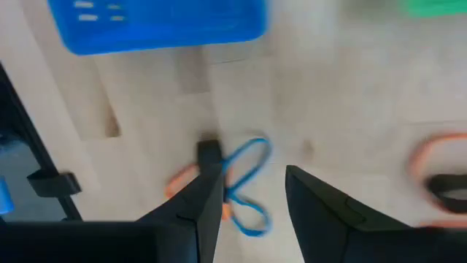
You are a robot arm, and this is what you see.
finger alignment to the blue basket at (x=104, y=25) - left 9.6 cm / up 6.6 cm
end effector to the blue basket axial - 7.2 cm
